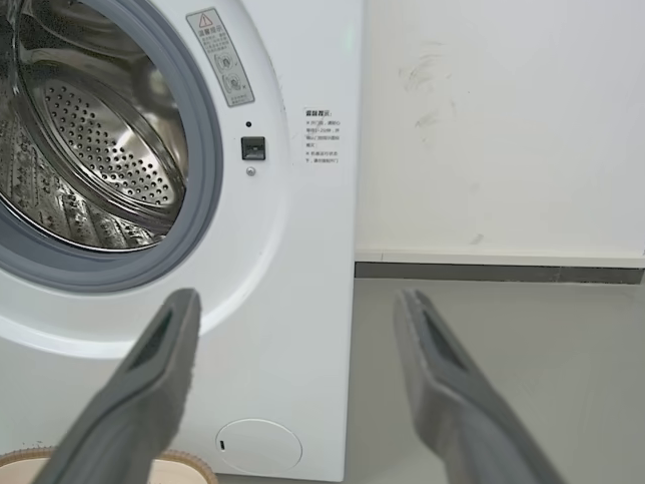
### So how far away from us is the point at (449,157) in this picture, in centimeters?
around 105.1 centimeters

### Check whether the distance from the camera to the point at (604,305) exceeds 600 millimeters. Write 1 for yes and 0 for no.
1

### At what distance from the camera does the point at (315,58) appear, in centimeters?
around 41.2 centimeters

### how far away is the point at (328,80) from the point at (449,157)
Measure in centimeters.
around 68.1 centimeters

